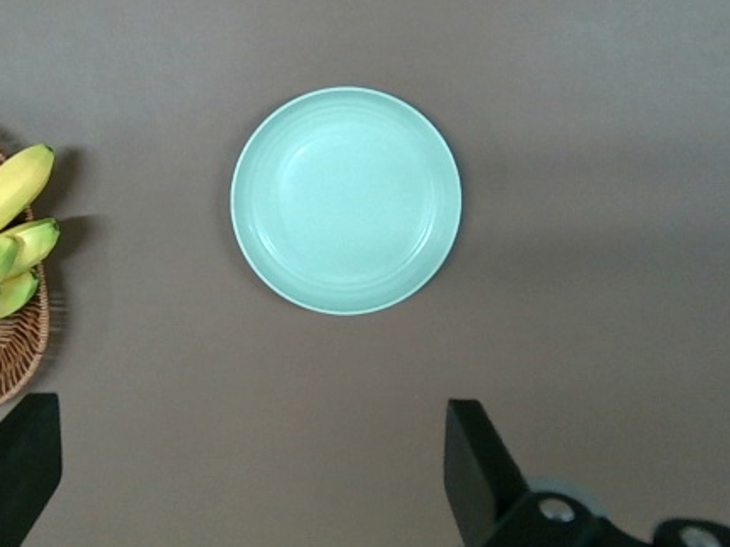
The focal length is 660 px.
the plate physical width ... 0.20 meters
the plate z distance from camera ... 0.58 meters
